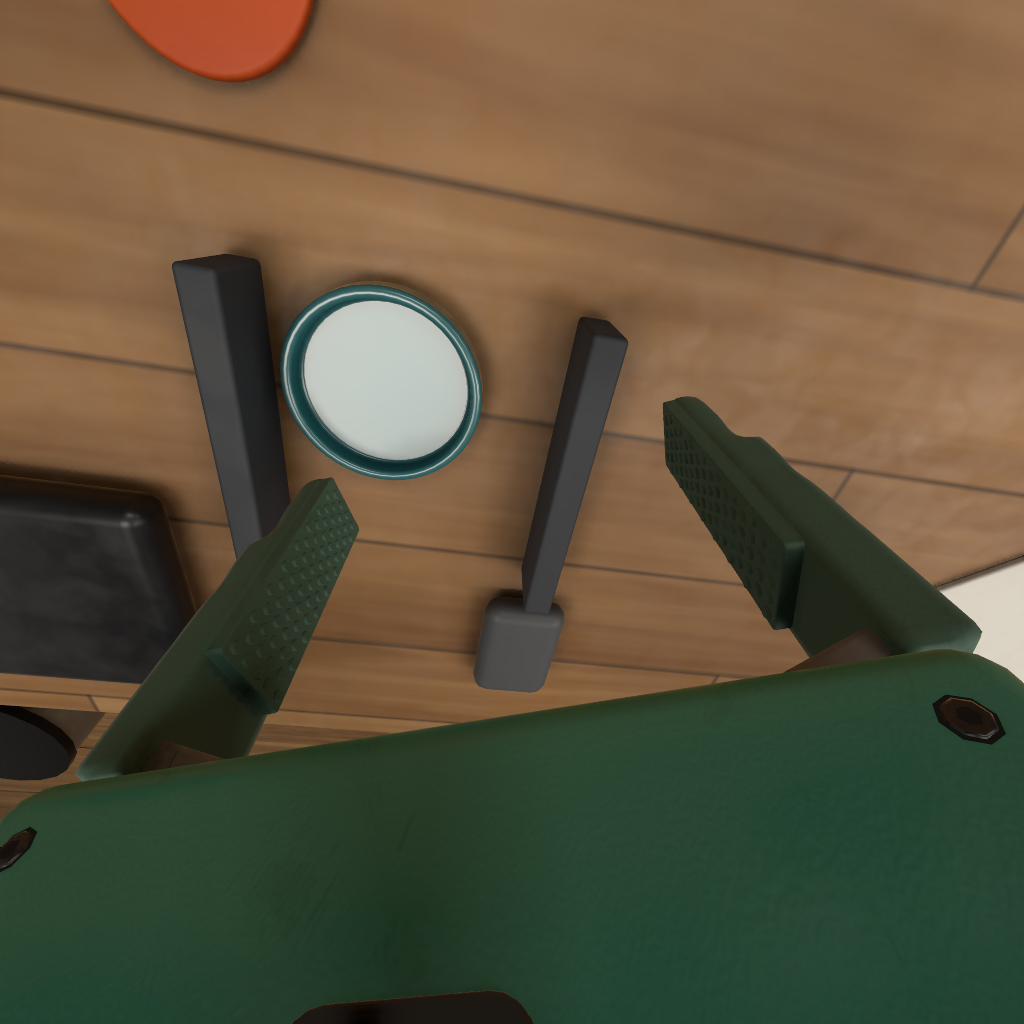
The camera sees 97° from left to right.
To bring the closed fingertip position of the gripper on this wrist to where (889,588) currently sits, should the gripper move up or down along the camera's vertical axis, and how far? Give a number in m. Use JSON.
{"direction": "down", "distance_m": 0.024}

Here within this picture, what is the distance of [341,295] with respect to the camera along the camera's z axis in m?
0.242

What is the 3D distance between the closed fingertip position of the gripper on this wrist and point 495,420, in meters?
0.165

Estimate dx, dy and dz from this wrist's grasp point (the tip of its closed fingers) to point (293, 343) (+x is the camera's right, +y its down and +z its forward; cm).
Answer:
(-11.9, -8.2, 10.9)

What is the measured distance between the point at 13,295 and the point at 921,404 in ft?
1.846

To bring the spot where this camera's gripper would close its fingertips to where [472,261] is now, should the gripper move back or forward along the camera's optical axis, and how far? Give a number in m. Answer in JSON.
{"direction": "forward", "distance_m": 0.106}

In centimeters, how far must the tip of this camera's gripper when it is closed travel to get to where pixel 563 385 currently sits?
16.2

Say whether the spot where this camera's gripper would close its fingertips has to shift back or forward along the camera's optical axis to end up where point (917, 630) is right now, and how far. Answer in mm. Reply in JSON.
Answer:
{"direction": "back", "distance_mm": 88}

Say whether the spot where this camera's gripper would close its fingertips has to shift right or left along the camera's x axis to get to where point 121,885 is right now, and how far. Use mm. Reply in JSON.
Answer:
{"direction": "left", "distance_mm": 33}

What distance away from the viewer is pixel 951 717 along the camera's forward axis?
0.124ft

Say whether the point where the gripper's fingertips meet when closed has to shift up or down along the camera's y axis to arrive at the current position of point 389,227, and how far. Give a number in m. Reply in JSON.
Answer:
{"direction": "up", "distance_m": 0.139}

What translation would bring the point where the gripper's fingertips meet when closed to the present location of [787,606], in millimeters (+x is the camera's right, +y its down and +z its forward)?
(55, 31, -62)

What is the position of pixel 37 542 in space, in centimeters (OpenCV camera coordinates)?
(-32.5, 2.1, 30.9)

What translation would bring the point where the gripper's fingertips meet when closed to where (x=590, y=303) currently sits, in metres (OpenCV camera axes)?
(0.050, -0.109, 0.119)

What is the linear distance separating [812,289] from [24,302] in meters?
0.454

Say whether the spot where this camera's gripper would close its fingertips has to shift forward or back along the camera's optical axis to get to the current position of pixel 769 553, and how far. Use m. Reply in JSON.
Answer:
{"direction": "back", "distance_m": 0.063}

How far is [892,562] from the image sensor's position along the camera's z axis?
6.7 centimetres

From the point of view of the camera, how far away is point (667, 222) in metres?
0.243

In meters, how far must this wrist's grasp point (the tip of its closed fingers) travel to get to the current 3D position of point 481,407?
0.146

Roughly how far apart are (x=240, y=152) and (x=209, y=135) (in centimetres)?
1.4
